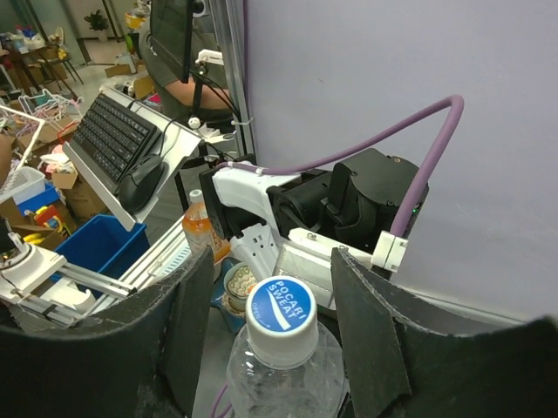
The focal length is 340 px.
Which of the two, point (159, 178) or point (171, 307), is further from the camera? The more distant is point (159, 178).
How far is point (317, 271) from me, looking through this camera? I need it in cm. Point (317, 271) sits about 17.8 centimetres away.
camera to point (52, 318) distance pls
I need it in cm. It's about 77.1 centimetres away.
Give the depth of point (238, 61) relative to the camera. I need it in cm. I'd say 64.2 centimetres.
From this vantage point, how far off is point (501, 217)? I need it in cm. Point (501, 217) sits about 62.3 centimetres away.
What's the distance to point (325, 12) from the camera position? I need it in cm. It's roughly 55.0 centimetres from the lens.
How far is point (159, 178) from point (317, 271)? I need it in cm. Best guess: 45.1 centimetres.
